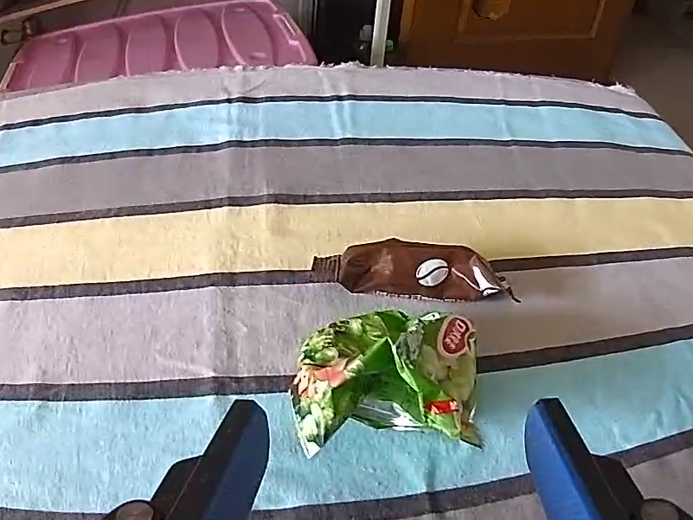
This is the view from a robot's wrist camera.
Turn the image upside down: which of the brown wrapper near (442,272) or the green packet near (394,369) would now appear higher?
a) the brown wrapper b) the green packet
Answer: b)
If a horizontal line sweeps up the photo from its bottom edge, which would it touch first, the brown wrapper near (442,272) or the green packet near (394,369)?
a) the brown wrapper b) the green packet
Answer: b)
